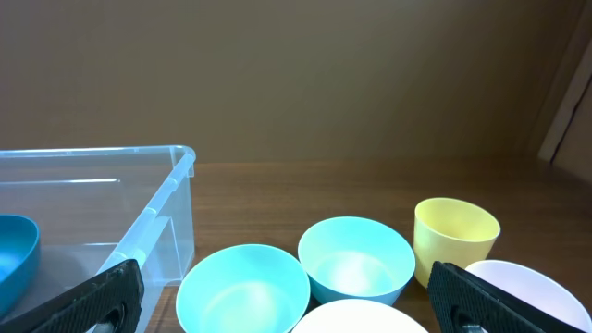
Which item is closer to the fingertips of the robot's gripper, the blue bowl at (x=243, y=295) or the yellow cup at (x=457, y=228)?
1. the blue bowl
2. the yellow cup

1

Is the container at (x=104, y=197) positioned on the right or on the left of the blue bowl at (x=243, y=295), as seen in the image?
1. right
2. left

2

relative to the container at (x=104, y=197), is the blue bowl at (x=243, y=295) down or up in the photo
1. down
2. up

1

